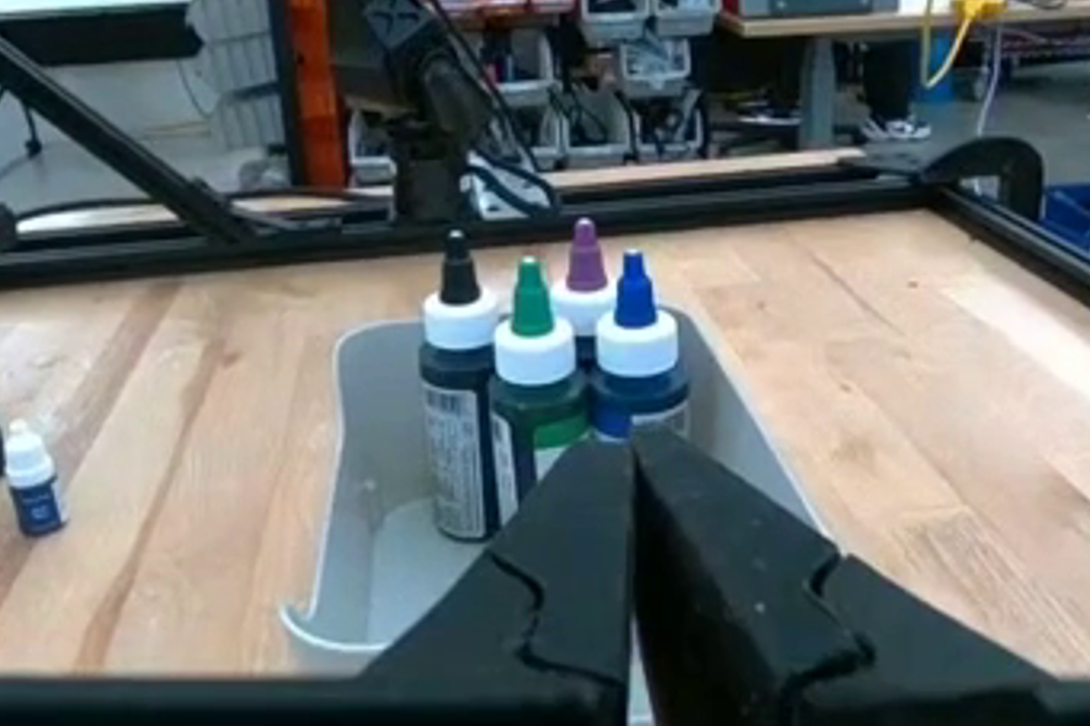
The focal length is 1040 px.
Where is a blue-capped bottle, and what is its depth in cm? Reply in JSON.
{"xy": [637, 378], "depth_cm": 34.6}
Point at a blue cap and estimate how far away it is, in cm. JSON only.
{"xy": [637, 295], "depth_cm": 34.4}
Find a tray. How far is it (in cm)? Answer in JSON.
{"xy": [388, 564], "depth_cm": 39.3}
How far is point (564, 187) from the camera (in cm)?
80.2
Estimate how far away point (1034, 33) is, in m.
2.41
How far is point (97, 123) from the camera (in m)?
0.68
